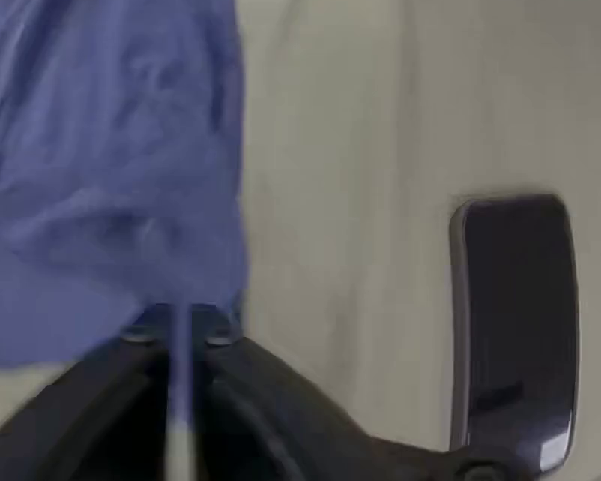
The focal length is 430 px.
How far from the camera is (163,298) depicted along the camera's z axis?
0.621 feet

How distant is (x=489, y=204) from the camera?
213 millimetres

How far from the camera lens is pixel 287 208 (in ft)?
0.660

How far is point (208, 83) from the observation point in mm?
199

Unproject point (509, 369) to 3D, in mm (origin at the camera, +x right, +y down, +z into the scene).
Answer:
(106, 69, 201)

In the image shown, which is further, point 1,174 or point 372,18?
point 372,18

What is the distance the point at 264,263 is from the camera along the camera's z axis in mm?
197

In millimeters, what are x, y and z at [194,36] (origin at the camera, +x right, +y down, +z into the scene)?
(-53, -106, 199)

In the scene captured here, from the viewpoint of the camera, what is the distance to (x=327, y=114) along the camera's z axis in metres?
0.210

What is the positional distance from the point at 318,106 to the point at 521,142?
121 millimetres

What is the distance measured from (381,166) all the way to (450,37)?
9.5 cm

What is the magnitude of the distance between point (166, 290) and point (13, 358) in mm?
86

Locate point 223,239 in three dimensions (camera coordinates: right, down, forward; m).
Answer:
(-0.035, 0.000, 0.195)

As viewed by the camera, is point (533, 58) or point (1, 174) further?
point (533, 58)

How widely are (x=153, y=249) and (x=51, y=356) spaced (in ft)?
0.242

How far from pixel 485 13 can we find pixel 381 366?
0.213 m

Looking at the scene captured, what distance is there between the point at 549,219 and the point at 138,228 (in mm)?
213

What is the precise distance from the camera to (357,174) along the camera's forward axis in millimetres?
209

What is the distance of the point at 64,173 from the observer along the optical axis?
0.597 ft

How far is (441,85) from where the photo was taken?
222 millimetres
